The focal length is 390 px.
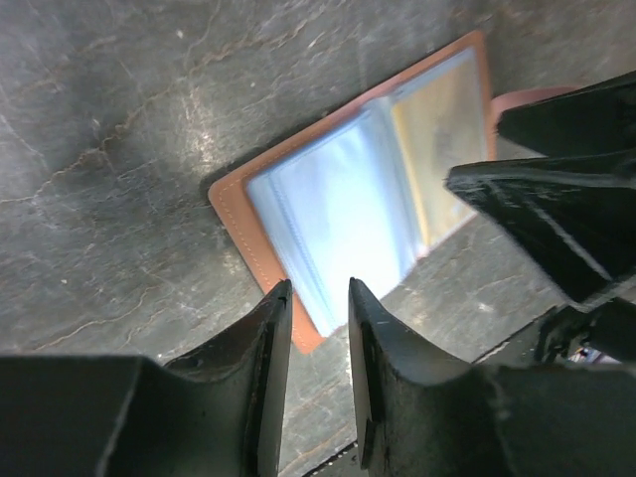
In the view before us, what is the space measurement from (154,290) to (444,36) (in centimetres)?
17.6

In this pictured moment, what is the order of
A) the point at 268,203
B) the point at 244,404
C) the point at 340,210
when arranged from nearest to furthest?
the point at 244,404, the point at 268,203, the point at 340,210

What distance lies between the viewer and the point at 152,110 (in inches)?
5.10

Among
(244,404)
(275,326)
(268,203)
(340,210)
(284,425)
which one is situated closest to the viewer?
(244,404)

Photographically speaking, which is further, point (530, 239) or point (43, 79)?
point (530, 239)

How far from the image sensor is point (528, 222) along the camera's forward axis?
166 millimetres

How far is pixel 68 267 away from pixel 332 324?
121 millimetres

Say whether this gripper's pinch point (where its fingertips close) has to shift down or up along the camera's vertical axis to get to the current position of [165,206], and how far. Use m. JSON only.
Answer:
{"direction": "up", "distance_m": 0.032}

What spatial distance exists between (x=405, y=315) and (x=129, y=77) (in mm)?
197

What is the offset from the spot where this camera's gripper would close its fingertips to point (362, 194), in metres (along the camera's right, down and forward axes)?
(0.020, -0.041, 0.032)

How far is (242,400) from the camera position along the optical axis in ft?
0.193

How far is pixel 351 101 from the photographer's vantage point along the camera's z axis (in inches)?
6.70

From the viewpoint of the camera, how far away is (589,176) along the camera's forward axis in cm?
13.0

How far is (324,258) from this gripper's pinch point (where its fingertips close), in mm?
35

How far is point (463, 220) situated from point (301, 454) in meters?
0.175

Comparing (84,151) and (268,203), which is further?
(268,203)

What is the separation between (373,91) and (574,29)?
0.165 m

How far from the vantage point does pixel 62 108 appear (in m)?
0.116

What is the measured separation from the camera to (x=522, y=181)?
0.154m

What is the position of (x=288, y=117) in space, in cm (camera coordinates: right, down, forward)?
(-1.4, -4.9, 15.7)

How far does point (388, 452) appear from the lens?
65 millimetres

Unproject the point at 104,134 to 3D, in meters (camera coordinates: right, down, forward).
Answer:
(-0.071, -0.034, 0.125)

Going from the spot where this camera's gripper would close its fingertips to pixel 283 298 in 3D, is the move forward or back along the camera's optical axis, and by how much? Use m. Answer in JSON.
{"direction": "back", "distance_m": 0.027}

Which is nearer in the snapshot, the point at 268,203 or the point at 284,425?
the point at 268,203

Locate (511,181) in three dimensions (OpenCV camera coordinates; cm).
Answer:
(7.6, -2.4, 15.8)

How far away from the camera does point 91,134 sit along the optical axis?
0.123m

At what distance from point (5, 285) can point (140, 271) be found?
0.132ft
